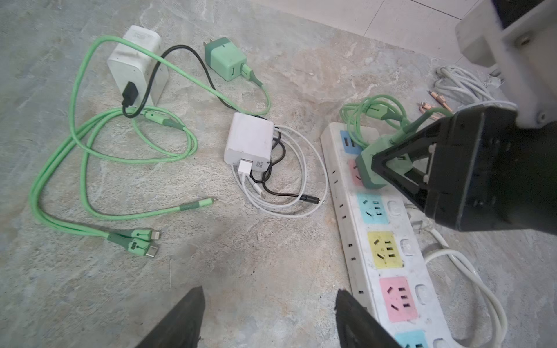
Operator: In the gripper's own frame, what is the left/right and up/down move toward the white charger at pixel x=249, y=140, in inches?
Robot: left by 0.8 inches, then up by 1.3 inches
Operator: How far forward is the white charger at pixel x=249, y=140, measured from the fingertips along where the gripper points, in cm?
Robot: 15.0 centimeters
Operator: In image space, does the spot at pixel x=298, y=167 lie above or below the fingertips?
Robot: above
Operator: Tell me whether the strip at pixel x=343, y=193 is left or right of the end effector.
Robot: right
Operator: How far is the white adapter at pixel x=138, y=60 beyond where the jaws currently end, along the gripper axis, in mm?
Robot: 162 millimeters
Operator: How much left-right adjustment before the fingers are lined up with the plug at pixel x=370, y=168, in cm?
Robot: right by 11.7 centimeters
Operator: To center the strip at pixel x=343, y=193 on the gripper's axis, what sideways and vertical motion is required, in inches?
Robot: right by 3.4 inches, then down by 0.8 inches
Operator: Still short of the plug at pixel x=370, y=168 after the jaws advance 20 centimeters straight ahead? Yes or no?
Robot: no
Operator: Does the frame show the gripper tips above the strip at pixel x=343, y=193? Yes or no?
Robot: no
